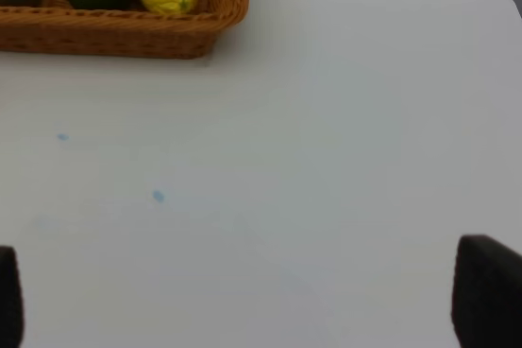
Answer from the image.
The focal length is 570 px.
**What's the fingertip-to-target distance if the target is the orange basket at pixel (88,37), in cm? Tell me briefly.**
About 43.7 centimeters from the orange basket at pixel (88,37).

